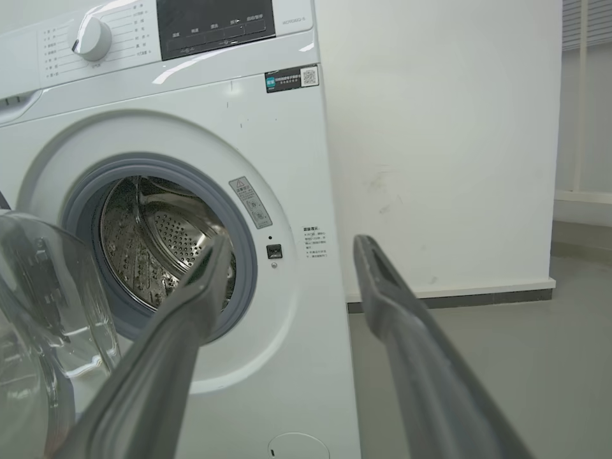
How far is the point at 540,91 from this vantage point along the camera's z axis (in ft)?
2.958

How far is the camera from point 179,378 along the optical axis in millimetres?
72

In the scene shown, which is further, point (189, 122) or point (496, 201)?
point (496, 201)

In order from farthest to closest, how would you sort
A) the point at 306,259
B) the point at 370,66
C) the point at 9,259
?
the point at 370,66 → the point at 306,259 → the point at 9,259

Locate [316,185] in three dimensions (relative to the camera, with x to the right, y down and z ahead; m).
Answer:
(0.013, -0.059, 0.426)

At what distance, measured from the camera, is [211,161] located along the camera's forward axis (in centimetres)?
44.5

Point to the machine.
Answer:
[305, 340]

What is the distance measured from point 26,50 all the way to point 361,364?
971mm

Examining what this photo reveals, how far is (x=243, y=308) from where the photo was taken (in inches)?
20.32

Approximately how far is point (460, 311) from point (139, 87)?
1.111 m

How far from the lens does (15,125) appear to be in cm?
43.1

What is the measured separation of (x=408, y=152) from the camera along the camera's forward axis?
3.203ft

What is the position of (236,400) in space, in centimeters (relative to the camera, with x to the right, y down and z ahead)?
(-12.4, 30.3, 55.5)

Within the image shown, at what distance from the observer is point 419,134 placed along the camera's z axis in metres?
0.958

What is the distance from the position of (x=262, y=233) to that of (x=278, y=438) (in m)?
0.395

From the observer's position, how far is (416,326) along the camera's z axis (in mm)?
78

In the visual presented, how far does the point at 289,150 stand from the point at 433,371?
1.228 ft

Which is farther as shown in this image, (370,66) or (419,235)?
(419,235)
